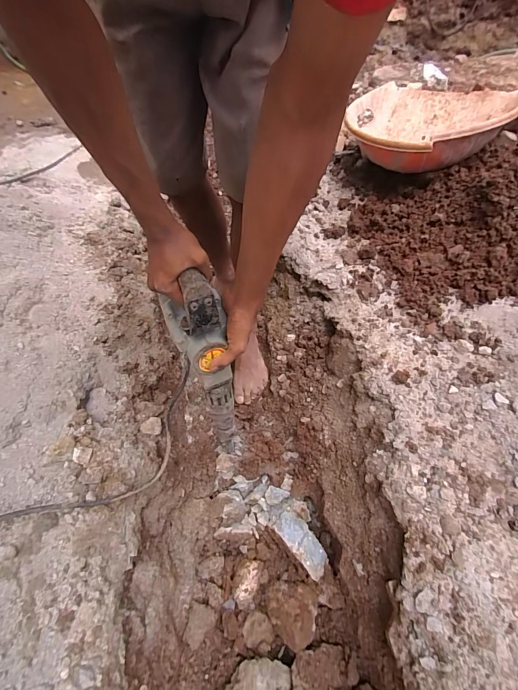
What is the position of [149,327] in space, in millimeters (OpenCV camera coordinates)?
(-269, -42, 786)

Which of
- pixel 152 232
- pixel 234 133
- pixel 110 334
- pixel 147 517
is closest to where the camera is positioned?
pixel 152 232

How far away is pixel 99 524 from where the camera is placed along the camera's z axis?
517 mm

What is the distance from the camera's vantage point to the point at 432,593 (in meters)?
0.50

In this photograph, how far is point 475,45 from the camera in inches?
71.94

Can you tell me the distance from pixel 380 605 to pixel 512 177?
2.876 ft

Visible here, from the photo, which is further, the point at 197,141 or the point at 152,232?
the point at 197,141

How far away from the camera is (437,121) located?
934mm

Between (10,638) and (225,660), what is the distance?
37.7cm

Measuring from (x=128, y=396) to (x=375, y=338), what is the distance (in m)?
0.56

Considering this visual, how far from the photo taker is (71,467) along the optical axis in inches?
21.36

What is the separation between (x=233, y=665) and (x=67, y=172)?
130.6 centimetres

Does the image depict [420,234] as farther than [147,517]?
Yes

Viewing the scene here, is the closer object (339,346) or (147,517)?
(147,517)

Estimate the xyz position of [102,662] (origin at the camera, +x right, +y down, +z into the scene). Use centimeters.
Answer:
(-22.3, 45.5, 45.9)

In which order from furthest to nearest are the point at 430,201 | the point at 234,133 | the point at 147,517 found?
the point at 430,201
the point at 147,517
the point at 234,133

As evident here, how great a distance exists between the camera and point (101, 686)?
447 mm

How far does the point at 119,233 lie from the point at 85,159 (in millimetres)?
351

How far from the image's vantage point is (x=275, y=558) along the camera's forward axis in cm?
69.1

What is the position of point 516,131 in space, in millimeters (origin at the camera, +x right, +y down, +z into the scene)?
(774, -642, 966)

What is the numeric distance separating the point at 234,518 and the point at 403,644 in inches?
14.08

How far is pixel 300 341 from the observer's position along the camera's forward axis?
0.85m

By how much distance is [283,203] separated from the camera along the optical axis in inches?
14.06
